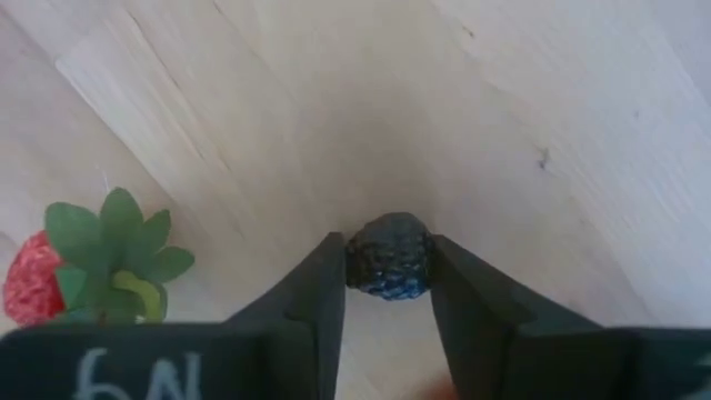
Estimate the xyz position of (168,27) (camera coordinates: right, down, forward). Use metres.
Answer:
(-0.049, -0.045, 0.094)

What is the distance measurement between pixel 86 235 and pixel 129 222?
0.036 feet

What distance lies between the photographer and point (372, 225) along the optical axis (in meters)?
0.098

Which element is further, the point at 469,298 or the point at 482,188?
the point at 482,188

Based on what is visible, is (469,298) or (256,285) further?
(256,285)

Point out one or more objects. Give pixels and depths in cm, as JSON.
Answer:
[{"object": "dark berry", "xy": [387, 256], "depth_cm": 9.3}]

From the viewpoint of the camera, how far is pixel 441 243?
0.323ft

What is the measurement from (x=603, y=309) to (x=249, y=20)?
12.8cm

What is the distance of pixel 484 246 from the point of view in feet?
0.336

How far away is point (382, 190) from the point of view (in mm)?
100

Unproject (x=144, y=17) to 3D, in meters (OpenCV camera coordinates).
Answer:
(-0.055, -0.047, 0.093)

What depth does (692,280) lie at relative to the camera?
4.08 inches

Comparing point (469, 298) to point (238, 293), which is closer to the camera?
point (469, 298)

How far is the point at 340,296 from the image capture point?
85 millimetres

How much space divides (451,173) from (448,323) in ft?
0.129

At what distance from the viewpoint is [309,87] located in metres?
0.096

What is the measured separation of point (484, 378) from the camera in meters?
0.071

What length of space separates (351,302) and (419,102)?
0.060 metres
